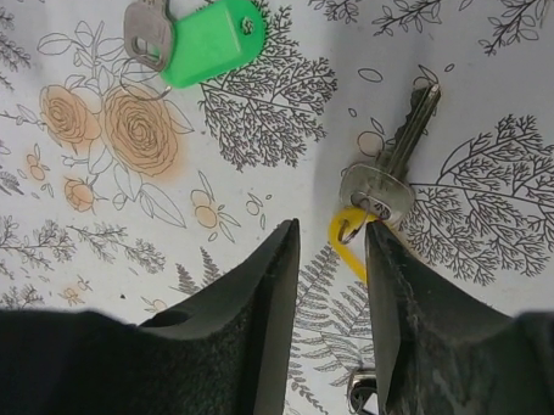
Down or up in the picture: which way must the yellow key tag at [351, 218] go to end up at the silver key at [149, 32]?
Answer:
up
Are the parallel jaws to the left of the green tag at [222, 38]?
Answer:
no
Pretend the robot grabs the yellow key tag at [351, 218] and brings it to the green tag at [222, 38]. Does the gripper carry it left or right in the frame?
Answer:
left
